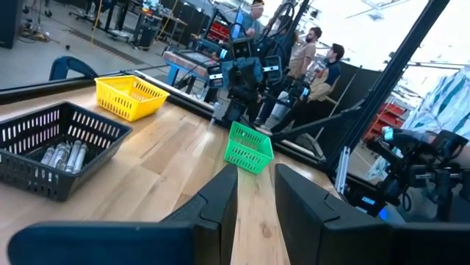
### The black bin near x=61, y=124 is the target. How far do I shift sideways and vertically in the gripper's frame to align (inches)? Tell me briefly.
Move 11.1 in to the left and 2.1 in down.

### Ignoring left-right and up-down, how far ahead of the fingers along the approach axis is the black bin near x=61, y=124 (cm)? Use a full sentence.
The gripper's remaining advance to be level with the black bin near x=61, y=124 is 24.9 cm.

